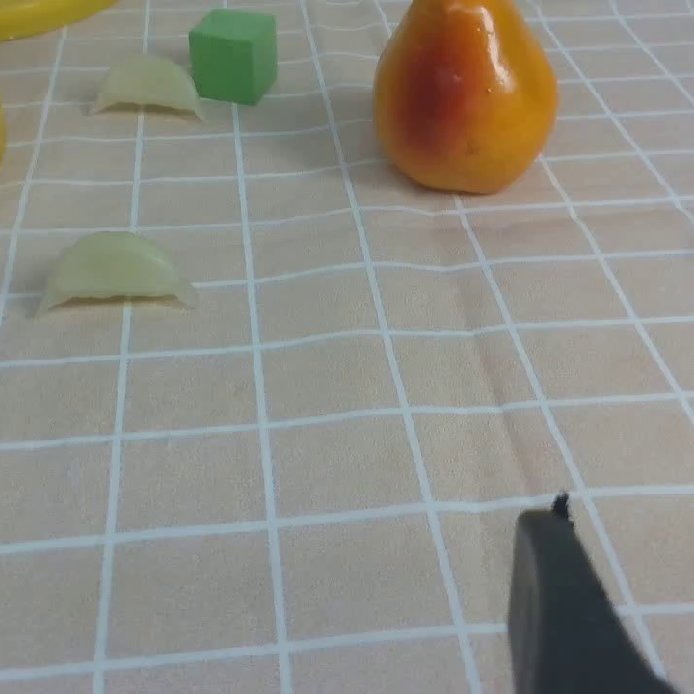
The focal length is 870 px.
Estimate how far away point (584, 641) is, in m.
0.084
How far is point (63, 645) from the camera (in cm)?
23.5
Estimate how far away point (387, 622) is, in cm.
23.9
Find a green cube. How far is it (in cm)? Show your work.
Position in the image: (234, 59)
Opposite edges: (190, 56), (277, 56)
Apparent size = 277 - 190 = 87 px
Real size ≈ 4.5 cm
Distance from the camera = focal length * real size / apparent size = 870 * 4.5 / 87 = 45.0 cm
